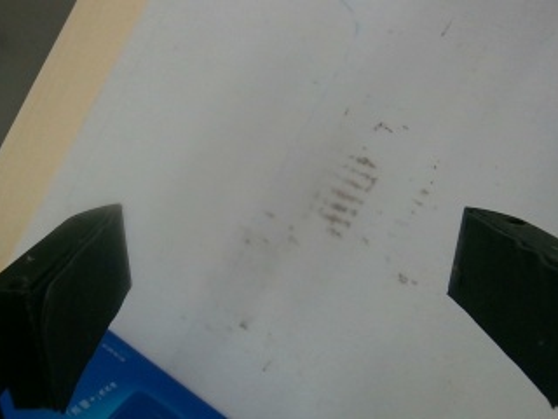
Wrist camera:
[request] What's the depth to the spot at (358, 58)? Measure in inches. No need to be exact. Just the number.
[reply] 13
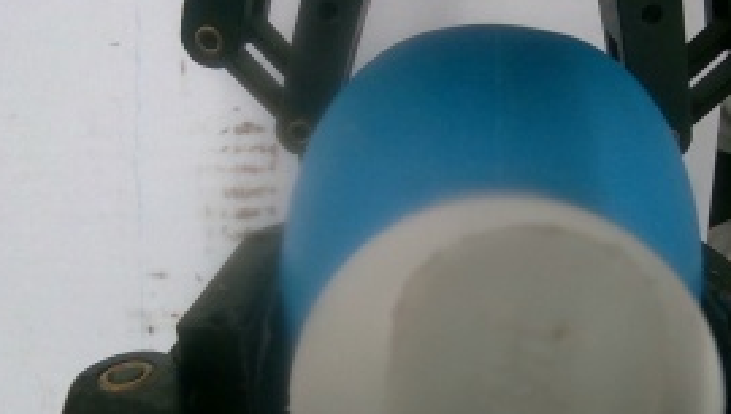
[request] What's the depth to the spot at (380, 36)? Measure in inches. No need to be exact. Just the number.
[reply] 12
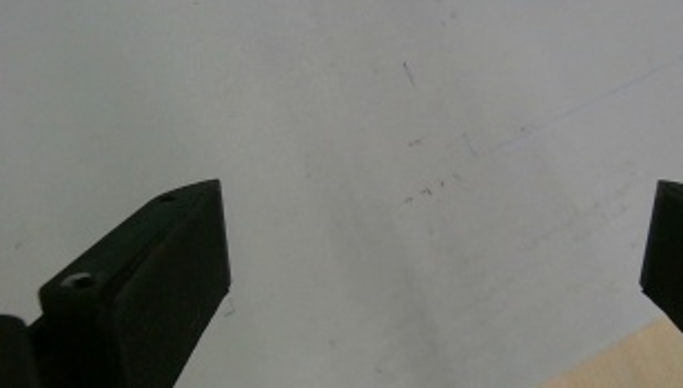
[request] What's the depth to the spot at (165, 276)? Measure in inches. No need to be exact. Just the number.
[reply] 3
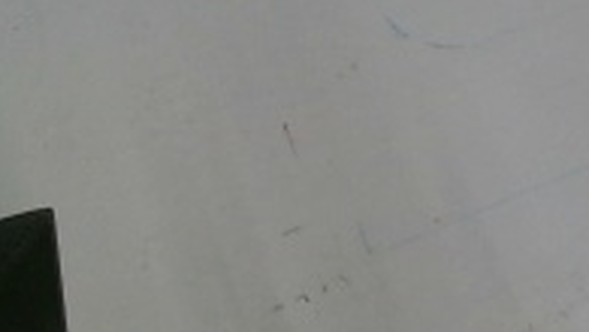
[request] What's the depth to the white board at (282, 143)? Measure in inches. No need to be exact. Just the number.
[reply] 11
